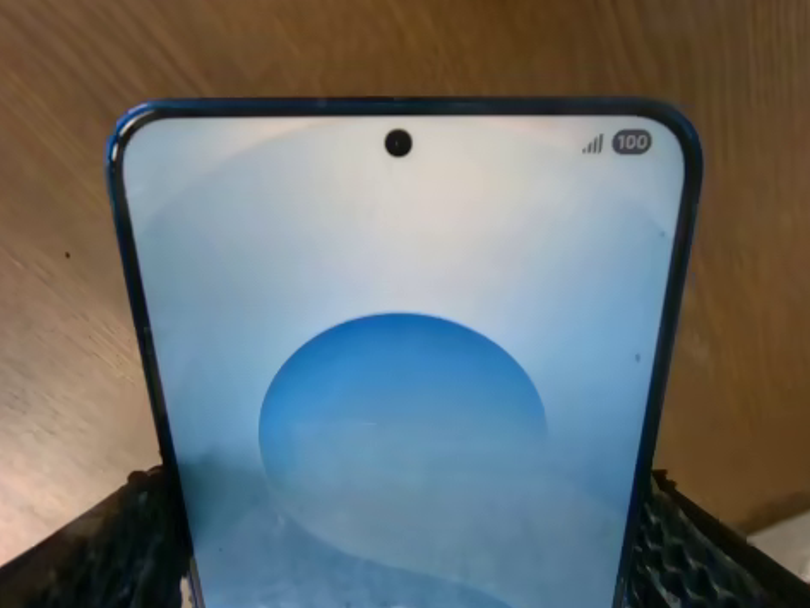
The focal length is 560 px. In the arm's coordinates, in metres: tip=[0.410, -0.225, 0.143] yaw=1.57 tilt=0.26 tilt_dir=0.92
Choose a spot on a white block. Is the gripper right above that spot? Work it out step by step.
White block: at (805, 545)
Spot straight below the gripper: (413, 504)
Error right in the image ≈ 0.317 m
Error up in the image ≈ -0.294 m
Image right, in the arm's axes = (cos(yaw), sin(yaw)) = (cos(1.57), sin(1.57)) = (0.001, 1.000)
Image up, in the arm's axes = (-sin(yaw), cos(yaw)) = (-1.000, 0.001)
Move = error right × image right + error up × image up = 0.317 × (0.001, 1.000) + (-0.294) × (-1.000, 0.001) = (0.294, 0.317) m
Goal = tip + move = (0.410, -0.225) + (0.294, 0.317) = (0.704, 0.092) m
Length of the move = √(0.294² + 0.317²) = 0.432 m
Lined up (within 0.02 m)? 0.432 ≥ 0.02, so no
